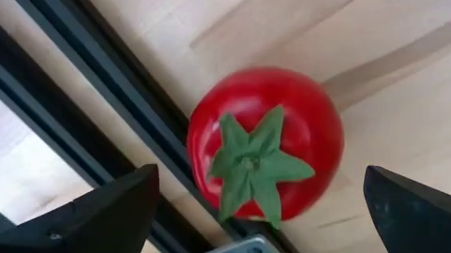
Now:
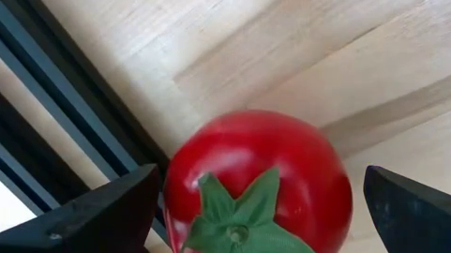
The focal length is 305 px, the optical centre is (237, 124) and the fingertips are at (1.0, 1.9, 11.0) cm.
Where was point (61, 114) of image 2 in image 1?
[96, 79]
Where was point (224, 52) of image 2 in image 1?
[233, 20]
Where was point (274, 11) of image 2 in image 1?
out of view
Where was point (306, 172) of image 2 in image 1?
[305, 113]
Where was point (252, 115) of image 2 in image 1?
[259, 70]
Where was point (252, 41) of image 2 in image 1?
[257, 9]
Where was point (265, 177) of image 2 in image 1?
[272, 116]
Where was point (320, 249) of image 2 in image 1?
[318, 172]
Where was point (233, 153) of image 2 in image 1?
[245, 99]
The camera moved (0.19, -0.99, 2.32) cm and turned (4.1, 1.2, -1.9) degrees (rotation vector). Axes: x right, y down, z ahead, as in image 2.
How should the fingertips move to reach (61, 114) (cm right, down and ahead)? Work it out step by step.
In image 1: (96, 79)
Lens distortion: small
Corrected for the turn = (96, 79) rotated by (-4.1, -1.2, 1.9) degrees = (91, 96)
Parallax in x = 91 − 61 = 30 px
Pixels from centre = 91 − 237 = -146 px
Depth = (focal length × move right − pixels from centre × move ahead) / parallax = (305 × 0.19 − (-146) × 2.32) / 30 = (57.95 − (-338.72)) / 30 = 396.67 / 30 = 13.2 cm
Right of the camera = (x − centre x) × depth / focal length = (61 − 237) × 13.2 / 305 = -7.6 cm
Down from the camera = (y − centre y) × depth / focal length = (114 − 124) × 13.2 / 305 = -0.4 cm
From the fingertips = (right, down, depth) − fingertips = (-7.6, -0.4, 13.2) − (1.0, 1.9, 11.0) = (-8.6, -2.3, 2.2) cm
Between the fingers? no
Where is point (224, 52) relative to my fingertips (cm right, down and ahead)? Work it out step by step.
In image 1: (233, 20)
Lens distortion: small
Corrected for the turn = (233, 20) rotated by (-4.1, -1.2, 1.9) degrees = (230, 44)
Parallax in y = 44 − 52 = -8 px, too small to triangulate
Depth by eye ≈ 13.1 cm
Right of the camera = (x − centre x) × depth / focal length = (224 − 237) × 13.1 / 305 = -0.6 cm
Down from the camera = (y − centre y) × depth / focal length = (52 − 124) × 13.1 / 305 = -3.1 cm
From the fingertips = (right, down, depth) − fingertips = (-0.6, -3.1, 13.1) − (1.0, 1.9, 11.0) = (-1.6, -5.0, 2.1) cm
Between the fingers? no
